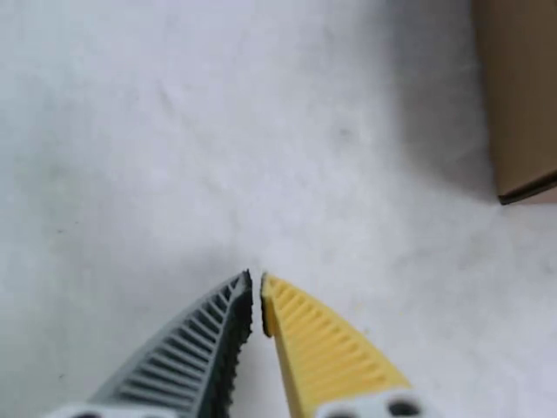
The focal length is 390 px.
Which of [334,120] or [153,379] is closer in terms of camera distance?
[153,379]

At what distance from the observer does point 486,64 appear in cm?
17.7

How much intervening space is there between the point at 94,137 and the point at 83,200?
0.03 m

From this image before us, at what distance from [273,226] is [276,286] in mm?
57

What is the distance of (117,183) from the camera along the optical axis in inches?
7.50

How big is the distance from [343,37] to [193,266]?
12.9 centimetres

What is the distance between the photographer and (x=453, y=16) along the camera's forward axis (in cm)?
18.5

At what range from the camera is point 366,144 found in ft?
0.60

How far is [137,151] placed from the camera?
0.19m

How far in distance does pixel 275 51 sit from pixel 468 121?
0.10m

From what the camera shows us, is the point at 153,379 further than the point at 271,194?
No

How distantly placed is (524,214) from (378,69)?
0.300 feet

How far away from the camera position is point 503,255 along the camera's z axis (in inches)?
6.76

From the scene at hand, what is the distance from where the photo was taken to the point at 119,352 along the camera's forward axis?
0.18 metres

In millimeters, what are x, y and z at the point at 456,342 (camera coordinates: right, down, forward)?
(79, 58, 170)

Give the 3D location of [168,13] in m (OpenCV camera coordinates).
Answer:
(-0.051, -0.095, 0.197)

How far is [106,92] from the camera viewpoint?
0.641 ft

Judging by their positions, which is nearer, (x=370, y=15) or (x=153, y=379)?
(x=153, y=379)

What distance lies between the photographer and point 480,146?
7.00 inches

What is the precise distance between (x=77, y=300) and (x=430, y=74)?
0.638 ft

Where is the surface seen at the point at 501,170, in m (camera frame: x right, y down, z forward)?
(0.098, -0.015, 0.169)
